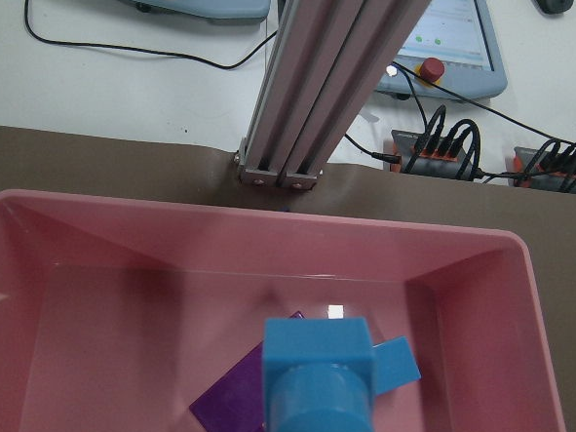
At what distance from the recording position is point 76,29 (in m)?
0.529

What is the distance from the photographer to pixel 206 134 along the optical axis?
51.7 centimetres

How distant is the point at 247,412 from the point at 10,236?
0.571 feet

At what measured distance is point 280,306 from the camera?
13.68 inches

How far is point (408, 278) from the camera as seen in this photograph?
0.374 m

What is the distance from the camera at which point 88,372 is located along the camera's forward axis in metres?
0.298

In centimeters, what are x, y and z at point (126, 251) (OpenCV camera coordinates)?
(-10.9, 2.4, 30.4)

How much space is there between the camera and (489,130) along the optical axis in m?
0.625

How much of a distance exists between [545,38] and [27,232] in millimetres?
794

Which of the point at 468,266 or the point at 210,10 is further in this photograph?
the point at 210,10

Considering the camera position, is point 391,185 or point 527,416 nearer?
point 527,416

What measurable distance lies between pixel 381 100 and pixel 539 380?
0.412 m

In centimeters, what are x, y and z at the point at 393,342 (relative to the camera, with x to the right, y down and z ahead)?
(7.5, 9.1, 32.4)

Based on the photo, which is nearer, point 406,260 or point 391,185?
point 406,260

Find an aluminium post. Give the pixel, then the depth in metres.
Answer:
(332, 83), 0.268 metres

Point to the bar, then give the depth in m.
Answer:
(319, 394), 0.129 m

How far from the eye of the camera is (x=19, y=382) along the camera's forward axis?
0.274m

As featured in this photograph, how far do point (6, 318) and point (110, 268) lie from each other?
84 millimetres

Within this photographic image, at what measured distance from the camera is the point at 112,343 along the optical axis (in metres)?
0.309

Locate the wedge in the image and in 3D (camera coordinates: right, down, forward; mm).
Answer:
(234, 404), at (-34, 118, 282)
